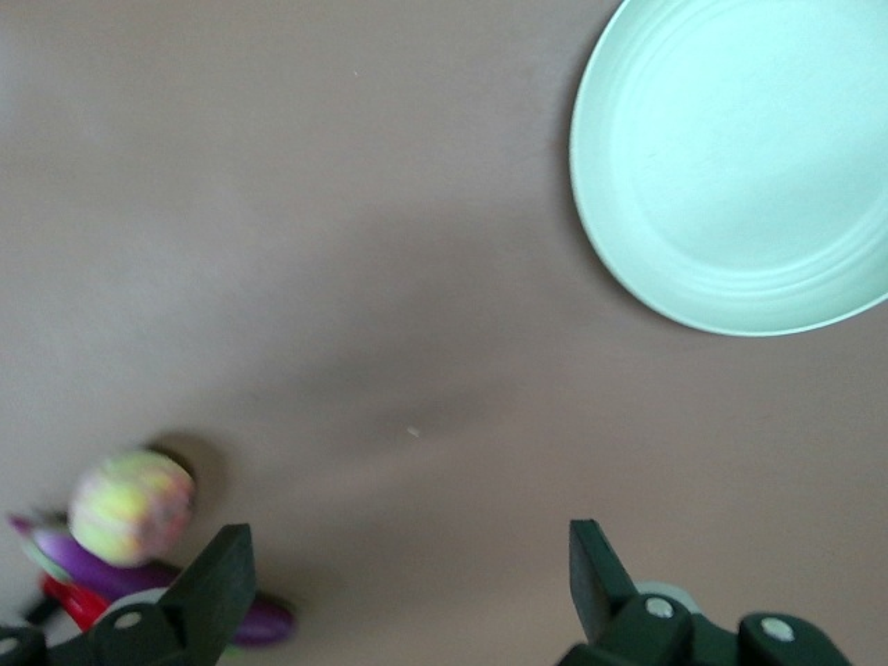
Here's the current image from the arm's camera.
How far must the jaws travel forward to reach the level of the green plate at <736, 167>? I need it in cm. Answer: 16.8 cm
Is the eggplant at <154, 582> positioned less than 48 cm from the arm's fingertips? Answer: yes
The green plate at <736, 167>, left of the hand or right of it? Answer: right
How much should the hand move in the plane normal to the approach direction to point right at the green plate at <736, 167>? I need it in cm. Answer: 18.4 cm right / 14.1 cm up
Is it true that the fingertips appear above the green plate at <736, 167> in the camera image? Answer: no
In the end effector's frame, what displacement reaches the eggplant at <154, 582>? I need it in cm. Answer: 22.3 cm left / 16.9 cm down / 24.9 cm forward
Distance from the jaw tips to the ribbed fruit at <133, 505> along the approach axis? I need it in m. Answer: 0.197 m
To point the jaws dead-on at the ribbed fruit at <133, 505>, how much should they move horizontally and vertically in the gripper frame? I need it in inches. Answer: 8.0 in left / 3.2 in down
